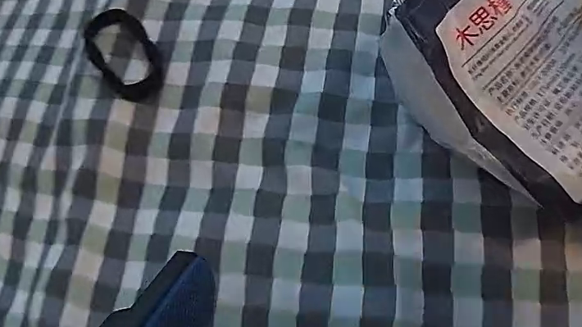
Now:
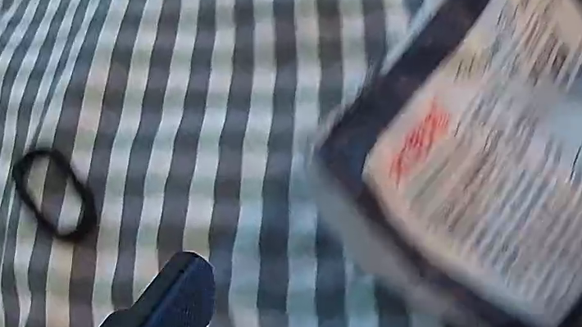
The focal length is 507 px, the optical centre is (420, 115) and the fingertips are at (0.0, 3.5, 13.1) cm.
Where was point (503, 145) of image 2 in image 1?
[555, 32]
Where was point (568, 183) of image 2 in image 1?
out of view
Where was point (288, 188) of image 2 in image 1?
[352, 60]
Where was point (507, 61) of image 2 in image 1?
out of view
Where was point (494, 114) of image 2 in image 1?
[549, 5]
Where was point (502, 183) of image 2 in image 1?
[551, 63]
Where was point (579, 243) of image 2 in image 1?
out of view
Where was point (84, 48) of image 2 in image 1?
out of view
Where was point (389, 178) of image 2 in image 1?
[454, 43]
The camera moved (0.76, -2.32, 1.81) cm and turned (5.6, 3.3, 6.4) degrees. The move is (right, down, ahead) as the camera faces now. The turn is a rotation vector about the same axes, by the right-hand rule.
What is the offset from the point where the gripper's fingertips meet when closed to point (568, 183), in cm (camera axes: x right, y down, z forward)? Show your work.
Same point in image 1: out of view, so can't triangulate
Estimated depth ~ 13.1 cm
Right of the camera ~ 4.0 cm
Down from the camera ~ 1.8 cm
Offset = (right, down, depth) - fingertips = (4.0, 1.8, 13.1) - (0.0, 3.5, 13.1) = (4.0, -1.7, 0.0) cm
If I closed now, would that point be between the fingertips? maybe
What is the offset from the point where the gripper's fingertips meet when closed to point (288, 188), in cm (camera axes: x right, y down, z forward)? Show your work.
Same point in image 1: (352, 60)
Lens distortion: small
Without the rotation = (352, 60) rotated by (-5.6, -3.3, -6.4) degrees = (319, 119)
Shift in y = 119 - 188 = -69 px
Pixels from centre = 119 - 115 = 4 px
Depth = (focal length * move down - pixels from centre * move ahead) / shift = (507 * (-2.32) - 4 * 1.81) / (-69) = (-1176.24 - 7.24) / (-69) = -1183.48 / (-69) = 17.2 cm
Right of the camera ~ -4.6 cm
Down from the camera ~ 2.6 cm
Offset = (right, down, depth) - fingertips = (-4.6, 2.6, 17.2) - (0.0, 3.5, 13.1) = (-4.6, -0.9, 4.1) cm
If I closed now, would that point be between the fingertips? no
